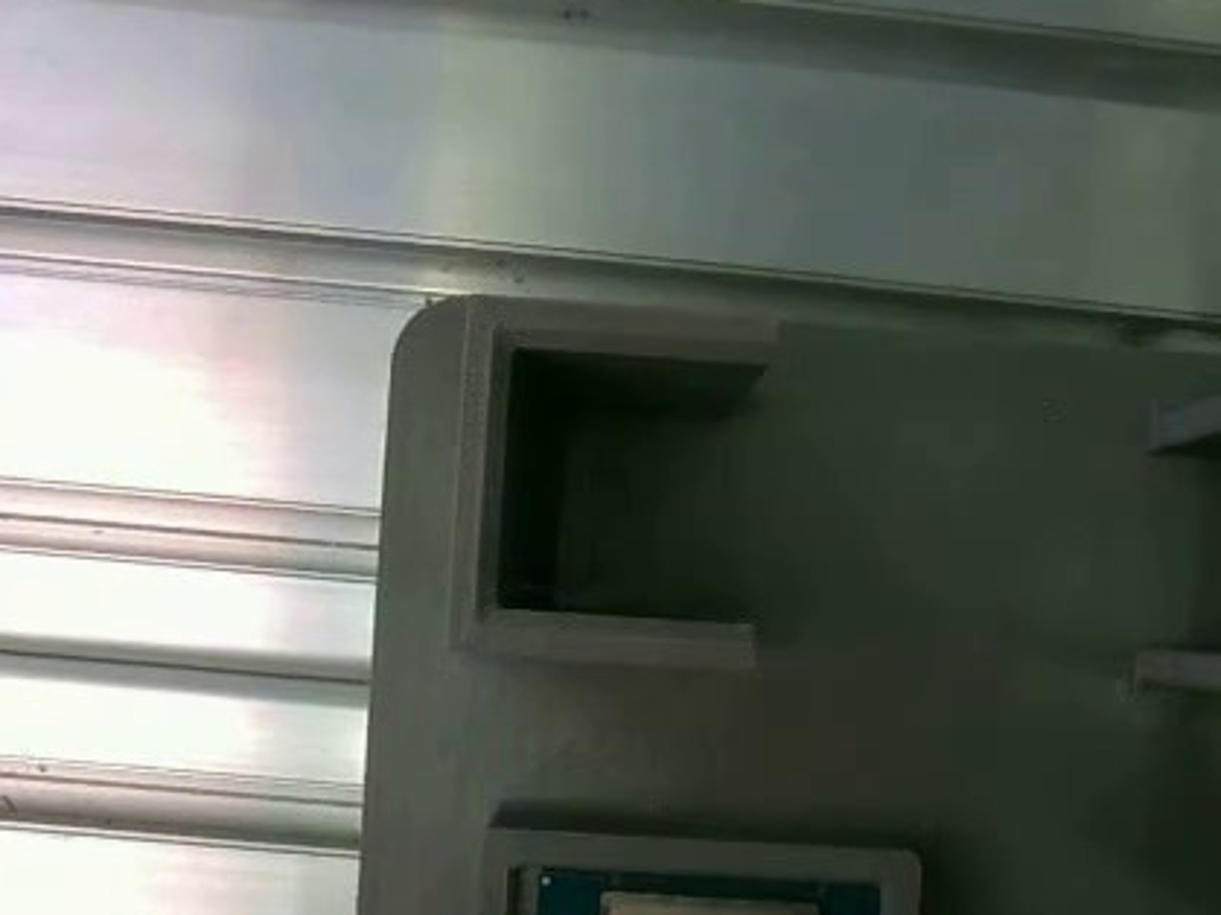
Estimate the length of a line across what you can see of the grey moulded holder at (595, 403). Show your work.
Physical size: about 3.8 cm
Edges: (597, 662), (621, 310)
Size in the image = sqrt((621 - 597)^2 + (662 - 310)^2) = 353 px
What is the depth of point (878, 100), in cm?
16.7
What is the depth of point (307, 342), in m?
0.17
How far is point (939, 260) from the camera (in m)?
0.17
